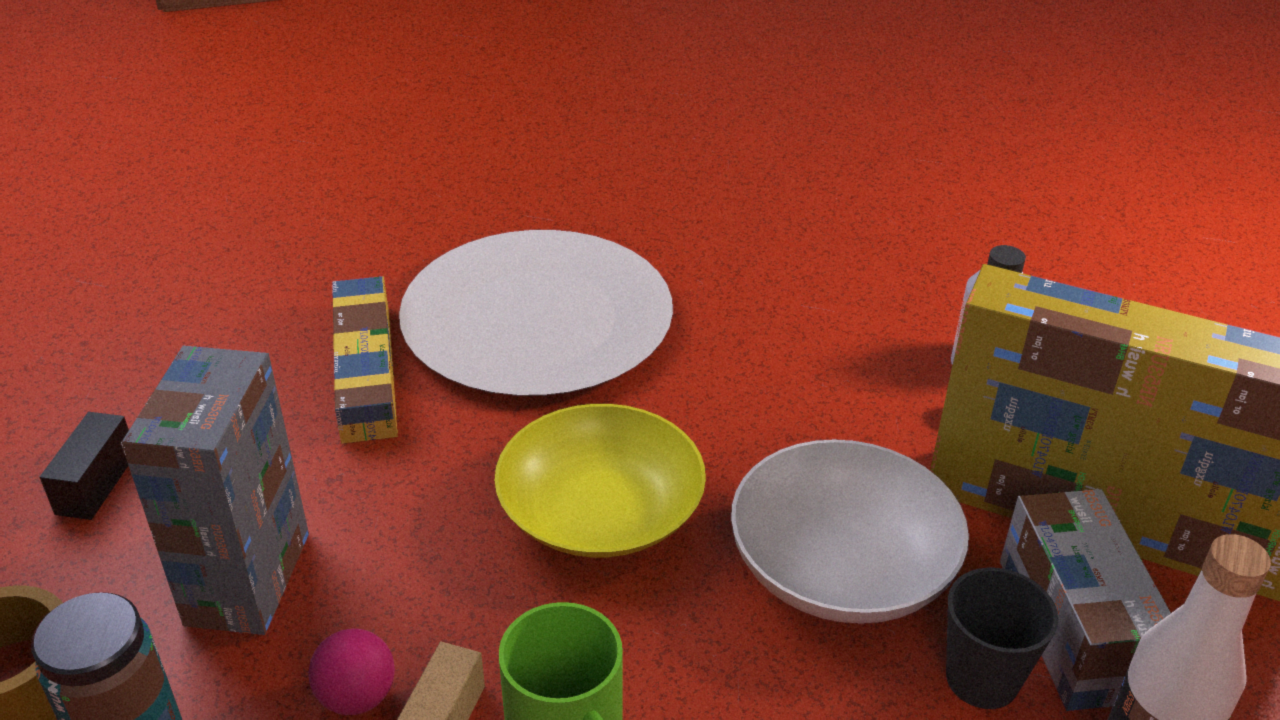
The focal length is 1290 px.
What is the distance between the camera and the cup at (998, 622)? Round it. Tell me briefly.
Maybe 0.90 metres.

depth of the jar at (101, 662)
Round it. Tell me briefly.
Roughly 0.74 metres.

Work out how far the spot at pixel (595, 522) is from the camera's viewpoint. Round it. Tell me briefly.
1.01 metres or so.

